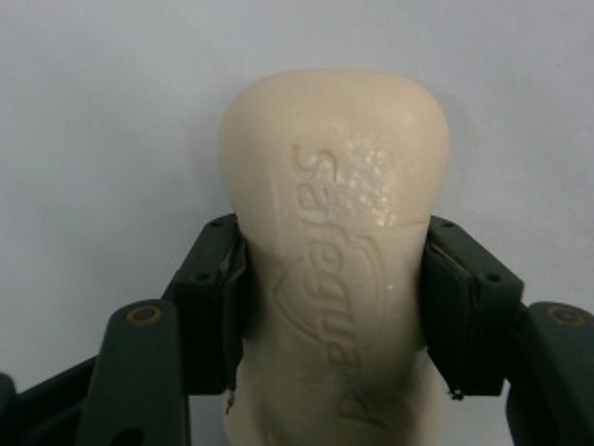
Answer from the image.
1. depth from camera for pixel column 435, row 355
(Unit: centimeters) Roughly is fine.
The depth is 8 centimeters.
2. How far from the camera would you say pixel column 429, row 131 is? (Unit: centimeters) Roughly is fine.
Close to 8 centimeters.
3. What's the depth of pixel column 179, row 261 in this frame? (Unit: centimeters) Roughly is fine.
Looks like 11 centimeters.
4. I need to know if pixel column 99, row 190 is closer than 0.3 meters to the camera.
Yes.
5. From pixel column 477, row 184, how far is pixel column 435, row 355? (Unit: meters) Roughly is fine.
It comes to 0.05 meters.
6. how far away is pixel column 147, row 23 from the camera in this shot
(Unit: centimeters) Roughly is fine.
It's 11 centimeters away.
